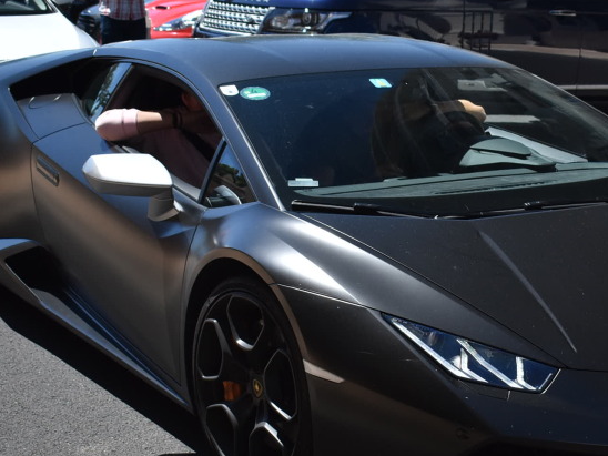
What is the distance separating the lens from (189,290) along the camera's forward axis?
4.55 m

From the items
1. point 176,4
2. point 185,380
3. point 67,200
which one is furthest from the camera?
point 176,4

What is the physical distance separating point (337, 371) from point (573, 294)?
0.74 meters

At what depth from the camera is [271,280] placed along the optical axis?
412 centimetres

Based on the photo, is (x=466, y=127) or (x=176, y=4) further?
(x=176, y=4)

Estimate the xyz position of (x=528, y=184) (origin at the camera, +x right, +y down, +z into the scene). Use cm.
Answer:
(77, -15, 471)

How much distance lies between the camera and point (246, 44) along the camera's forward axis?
5459 mm

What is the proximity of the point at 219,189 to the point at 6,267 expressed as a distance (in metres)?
1.57

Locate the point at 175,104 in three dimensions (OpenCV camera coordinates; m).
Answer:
(-0.47, -0.46, 5.20)

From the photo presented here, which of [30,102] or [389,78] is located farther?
[30,102]

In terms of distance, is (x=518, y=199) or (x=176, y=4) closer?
(x=518, y=199)

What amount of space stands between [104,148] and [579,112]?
6.17 ft

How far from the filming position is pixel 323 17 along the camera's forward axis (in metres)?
10.6

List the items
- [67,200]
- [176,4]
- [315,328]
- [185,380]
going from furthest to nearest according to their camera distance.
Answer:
[176,4] > [67,200] > [185,380] > [315,328]

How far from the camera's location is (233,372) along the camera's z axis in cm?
435

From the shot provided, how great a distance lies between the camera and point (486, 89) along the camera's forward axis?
17.5 ft

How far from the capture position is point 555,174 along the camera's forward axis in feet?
15.9

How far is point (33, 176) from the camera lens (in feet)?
19.0

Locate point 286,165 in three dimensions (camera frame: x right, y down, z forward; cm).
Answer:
(-5, -20, 457)

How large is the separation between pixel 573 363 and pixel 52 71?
321cm

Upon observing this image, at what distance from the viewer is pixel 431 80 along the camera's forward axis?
5.19 m

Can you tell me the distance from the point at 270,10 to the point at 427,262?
7.07 meters

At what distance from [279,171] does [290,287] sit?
24.0 inches
